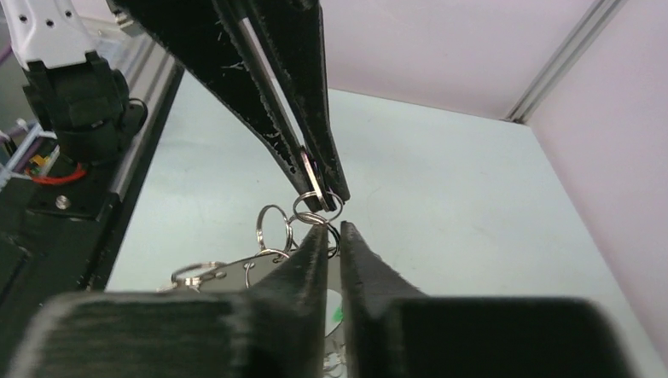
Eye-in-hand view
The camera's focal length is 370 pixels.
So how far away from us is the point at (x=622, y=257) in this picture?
576 mm

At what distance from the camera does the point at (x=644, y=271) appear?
541 mm

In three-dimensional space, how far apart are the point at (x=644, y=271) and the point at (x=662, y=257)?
34 mm

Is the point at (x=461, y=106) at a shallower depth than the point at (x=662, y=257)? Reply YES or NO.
NO

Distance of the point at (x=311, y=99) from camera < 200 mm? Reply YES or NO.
YES

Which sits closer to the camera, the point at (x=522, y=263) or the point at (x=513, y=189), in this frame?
the point at (x=522, y=263)

